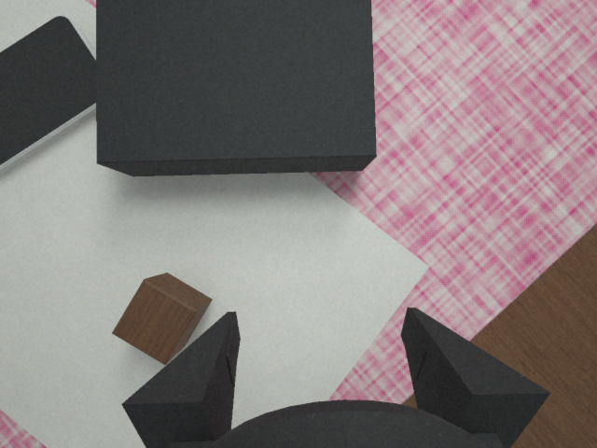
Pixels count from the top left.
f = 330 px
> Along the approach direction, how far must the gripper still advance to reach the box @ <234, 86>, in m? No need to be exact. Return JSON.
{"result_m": 0.12}
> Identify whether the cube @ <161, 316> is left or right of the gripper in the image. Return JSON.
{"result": "left"}
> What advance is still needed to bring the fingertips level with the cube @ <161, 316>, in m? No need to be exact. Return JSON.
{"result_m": 0.04}
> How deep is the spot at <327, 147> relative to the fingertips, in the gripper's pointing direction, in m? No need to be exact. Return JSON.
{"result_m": 0.09}
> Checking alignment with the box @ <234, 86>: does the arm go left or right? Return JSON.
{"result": "left"}
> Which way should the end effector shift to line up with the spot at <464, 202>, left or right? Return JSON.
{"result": "right"}
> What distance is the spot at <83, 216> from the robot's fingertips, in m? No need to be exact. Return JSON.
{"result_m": 0.19}
